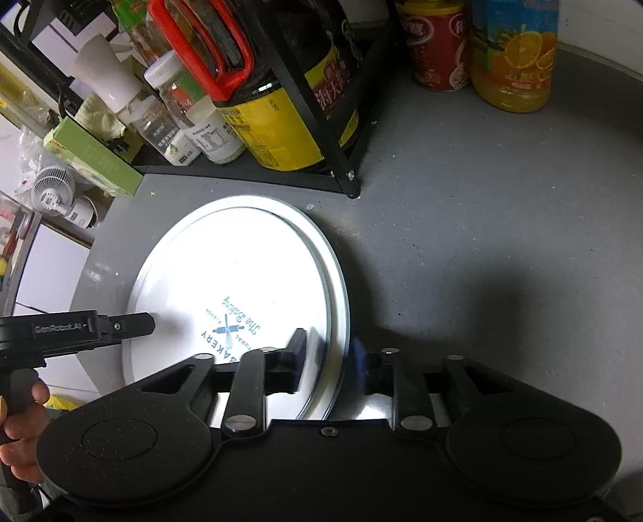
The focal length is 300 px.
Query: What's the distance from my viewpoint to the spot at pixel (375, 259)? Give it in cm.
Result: 21.1 centimeters
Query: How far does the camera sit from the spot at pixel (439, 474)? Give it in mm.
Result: 41 millimeters
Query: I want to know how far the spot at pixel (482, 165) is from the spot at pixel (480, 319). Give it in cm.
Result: 12.1 centimeters
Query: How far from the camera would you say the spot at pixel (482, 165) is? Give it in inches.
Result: 8.1 inches
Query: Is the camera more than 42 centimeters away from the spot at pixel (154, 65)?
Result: no
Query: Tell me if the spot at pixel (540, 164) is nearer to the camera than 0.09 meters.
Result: no
